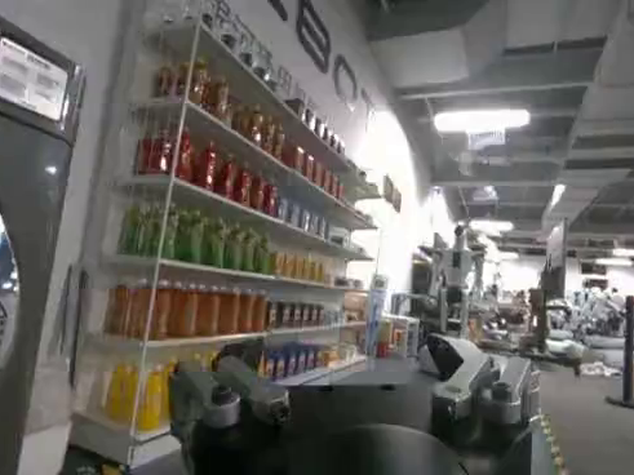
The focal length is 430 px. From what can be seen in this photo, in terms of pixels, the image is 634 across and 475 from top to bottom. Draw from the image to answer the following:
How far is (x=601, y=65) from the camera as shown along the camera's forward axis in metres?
4.293

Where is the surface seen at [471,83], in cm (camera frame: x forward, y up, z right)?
(551.4, 199.8, 201.2)

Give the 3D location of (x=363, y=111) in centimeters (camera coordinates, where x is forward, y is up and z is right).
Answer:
(469.3, 137.2, 51.0)

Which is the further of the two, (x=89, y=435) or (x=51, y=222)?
(x=89, y=435)

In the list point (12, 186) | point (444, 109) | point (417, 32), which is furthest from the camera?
point (444, 109)

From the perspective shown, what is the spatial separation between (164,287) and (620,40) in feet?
14.573

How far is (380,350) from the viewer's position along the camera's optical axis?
4.763 m

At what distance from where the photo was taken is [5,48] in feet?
2.073

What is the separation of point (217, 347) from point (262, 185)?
0.894m

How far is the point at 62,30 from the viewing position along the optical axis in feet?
5.274

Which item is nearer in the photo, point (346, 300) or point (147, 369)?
point (147, 369)

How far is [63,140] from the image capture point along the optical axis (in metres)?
0.727

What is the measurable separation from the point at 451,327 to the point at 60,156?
13.157ft

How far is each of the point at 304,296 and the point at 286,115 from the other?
4.798 feet

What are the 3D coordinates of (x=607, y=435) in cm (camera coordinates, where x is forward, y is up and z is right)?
(263.5, -126.9, 186.2)

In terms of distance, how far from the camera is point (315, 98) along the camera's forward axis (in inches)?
142.87

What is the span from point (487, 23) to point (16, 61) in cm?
475.4

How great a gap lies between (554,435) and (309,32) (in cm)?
336.6

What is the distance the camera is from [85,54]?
169.0 centimetres

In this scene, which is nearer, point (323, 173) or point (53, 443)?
point (53, 443)

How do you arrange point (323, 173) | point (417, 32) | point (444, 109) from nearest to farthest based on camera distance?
1. point (323, 173)
2. point (417, 32)
3. point (444, 109)

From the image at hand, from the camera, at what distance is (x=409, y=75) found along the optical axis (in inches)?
211.56

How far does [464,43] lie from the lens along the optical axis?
455.1 cm
